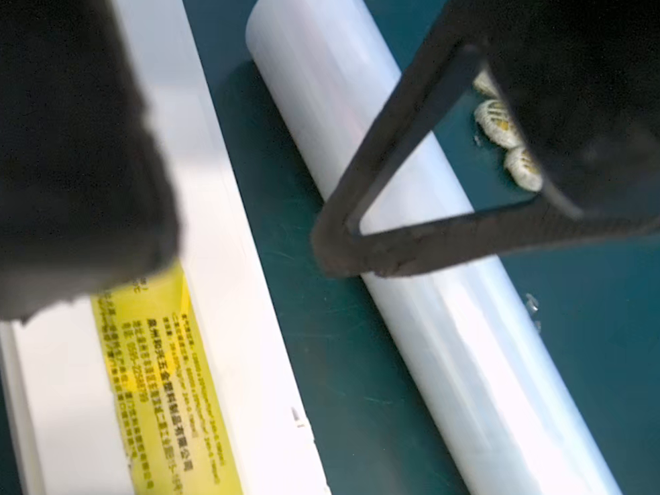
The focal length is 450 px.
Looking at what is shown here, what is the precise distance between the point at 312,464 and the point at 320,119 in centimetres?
12.1

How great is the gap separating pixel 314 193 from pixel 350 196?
0.101m

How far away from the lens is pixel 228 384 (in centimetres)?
12.1

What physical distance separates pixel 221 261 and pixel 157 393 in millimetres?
43

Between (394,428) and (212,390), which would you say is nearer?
(212,390)

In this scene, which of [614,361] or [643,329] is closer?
[614,361]

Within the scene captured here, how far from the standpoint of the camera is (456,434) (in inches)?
7.61

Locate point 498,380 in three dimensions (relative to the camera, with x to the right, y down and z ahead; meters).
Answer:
(0.061, 0.048, 0.188)

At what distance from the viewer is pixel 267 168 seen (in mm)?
200

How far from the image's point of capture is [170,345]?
11.3 centimetres

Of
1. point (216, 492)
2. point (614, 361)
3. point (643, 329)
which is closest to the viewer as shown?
point (216, 492)

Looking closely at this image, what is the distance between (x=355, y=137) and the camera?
18.7 centimetres

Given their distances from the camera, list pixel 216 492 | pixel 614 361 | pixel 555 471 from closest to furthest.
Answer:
pixel 216 492 < pixel 555 471 < pixel 614 361

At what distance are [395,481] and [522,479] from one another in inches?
1.78

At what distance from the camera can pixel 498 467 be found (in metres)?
0.187

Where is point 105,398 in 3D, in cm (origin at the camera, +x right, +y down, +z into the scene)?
(-5.5, 3.4, 9.8)

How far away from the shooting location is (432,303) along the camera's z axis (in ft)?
0.617

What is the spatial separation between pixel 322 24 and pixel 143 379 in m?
0.143

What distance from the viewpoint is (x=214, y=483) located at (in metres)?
0.107

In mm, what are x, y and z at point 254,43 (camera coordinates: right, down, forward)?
(-33, -78, 196)

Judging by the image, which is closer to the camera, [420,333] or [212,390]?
[212,390]

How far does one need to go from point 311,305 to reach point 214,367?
73mm

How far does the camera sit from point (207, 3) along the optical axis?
21.6cm
